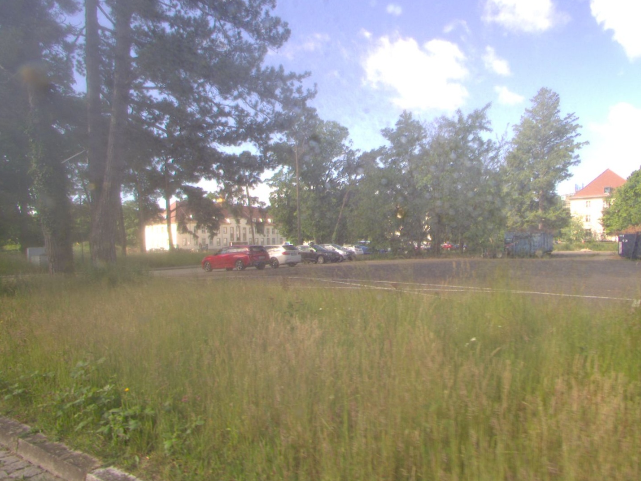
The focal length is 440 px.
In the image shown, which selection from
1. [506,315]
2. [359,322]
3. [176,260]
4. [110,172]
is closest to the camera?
[506,315]

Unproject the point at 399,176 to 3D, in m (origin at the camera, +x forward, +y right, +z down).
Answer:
(30.80, 5.63, -4.34)

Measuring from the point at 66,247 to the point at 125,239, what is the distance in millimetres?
40694

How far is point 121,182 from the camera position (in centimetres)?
1608

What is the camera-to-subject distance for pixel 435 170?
3139cm

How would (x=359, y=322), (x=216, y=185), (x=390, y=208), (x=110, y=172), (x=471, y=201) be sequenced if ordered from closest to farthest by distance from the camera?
(x=359, y=322)
(x=110, y=172)
(x=216, y=185)
(x=471, y=201)
(x=390, y=208)

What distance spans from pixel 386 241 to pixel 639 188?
171 feet

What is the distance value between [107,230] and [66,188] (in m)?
2.00

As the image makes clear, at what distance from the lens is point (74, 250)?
15.9 meters

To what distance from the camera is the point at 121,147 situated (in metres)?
16.0

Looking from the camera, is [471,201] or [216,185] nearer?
[216,185]

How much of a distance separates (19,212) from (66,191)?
101 ft

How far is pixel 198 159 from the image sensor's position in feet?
62.7

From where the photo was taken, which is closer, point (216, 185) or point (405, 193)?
point (216, 185)

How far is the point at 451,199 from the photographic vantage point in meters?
28.4

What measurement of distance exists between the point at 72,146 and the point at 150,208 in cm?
4340

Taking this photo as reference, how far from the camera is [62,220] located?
1558cm

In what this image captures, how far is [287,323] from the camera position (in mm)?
5423

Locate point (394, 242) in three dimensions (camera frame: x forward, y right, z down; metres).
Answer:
(34.48, 5.92, 0.19)

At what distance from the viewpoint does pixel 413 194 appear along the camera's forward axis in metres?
32.2

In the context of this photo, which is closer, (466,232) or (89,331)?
(89,331)

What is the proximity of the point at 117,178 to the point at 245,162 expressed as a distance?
5.47 m

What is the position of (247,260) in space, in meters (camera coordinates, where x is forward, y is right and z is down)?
(25.00, -3.99, 1.06)
